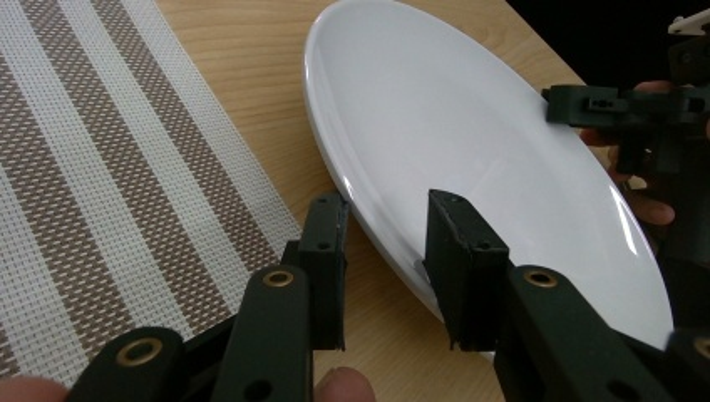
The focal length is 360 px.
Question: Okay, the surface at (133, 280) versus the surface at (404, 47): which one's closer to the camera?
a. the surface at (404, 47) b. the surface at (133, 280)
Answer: b.

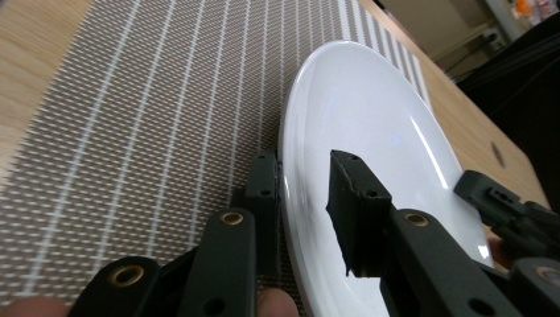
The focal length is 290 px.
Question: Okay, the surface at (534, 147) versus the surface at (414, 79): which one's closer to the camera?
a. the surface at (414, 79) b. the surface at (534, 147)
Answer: a.

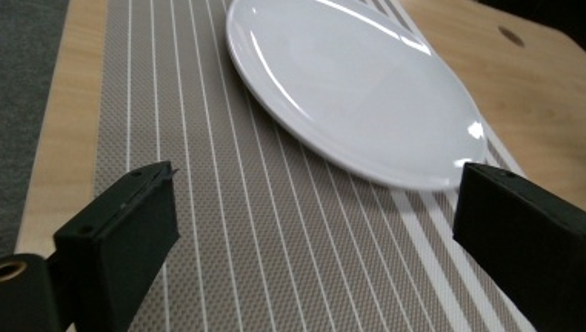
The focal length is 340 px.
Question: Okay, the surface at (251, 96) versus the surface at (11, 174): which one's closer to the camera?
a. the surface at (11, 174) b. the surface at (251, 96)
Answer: b.

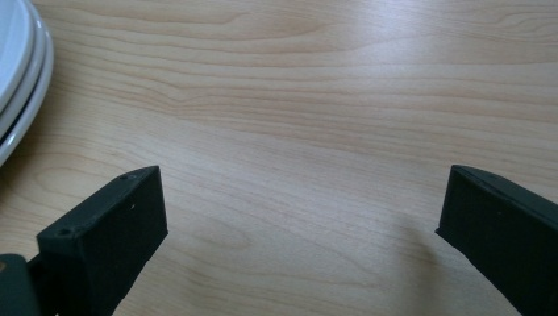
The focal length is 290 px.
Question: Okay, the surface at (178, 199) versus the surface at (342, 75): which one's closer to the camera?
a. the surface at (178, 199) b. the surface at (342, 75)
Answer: a.

